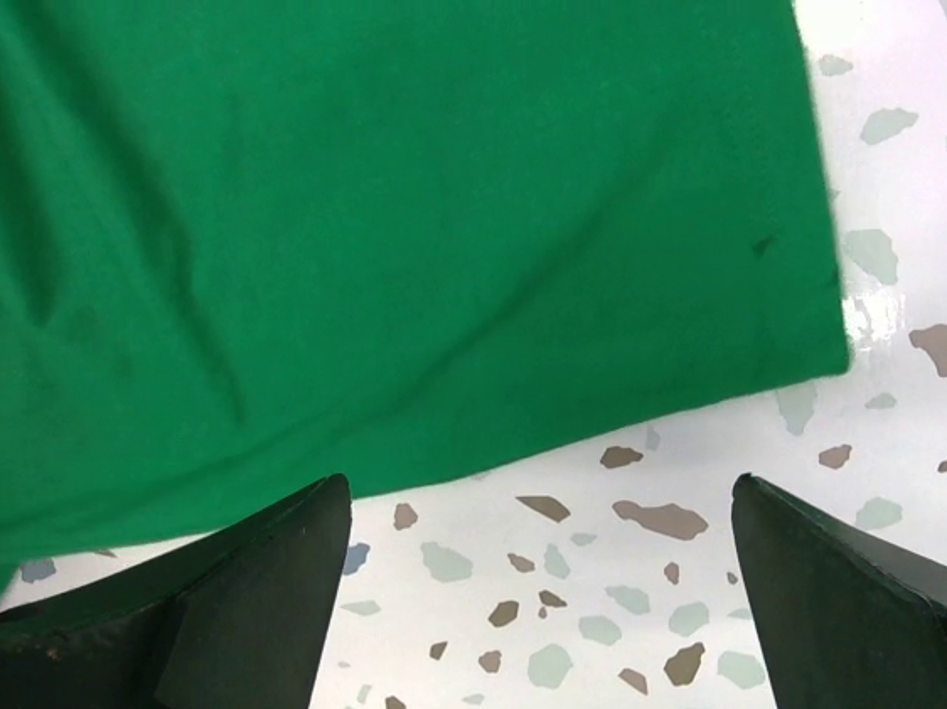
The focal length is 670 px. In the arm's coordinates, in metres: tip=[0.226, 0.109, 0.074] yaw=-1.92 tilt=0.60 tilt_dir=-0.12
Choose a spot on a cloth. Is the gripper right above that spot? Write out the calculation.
Cloth: pixel (388, 243)
Where the gripper would land: (573, 412)
Gap right in the image ≈ -0.057 m
Gap up in the image ≈ 0.052 m
Image right, in the arm's axes = (cos(yaw), sin(yaw)) = (cos(-1.92), sin(-1.92)) = (-0.342, -0.940)
Image up, in the arm's axes = (-sin(yaw), cos(yaw)) = (0.940, -0.342)
Move = gap right × image right + gap up × image up = -0.057 × (-0.342, -0.940) + 0.052 × (0.940, -0.342) = (0.068, 0.036) m
Target = tip + move = (0.226, 0.109) + (0.068, 0.036) = (0.294, 0.145) m
Length of the move = √(0.068² + 0.036²) = 0.077 m
Lined up (within 0.02 m)? 0.077 ≥ 0.02, so no
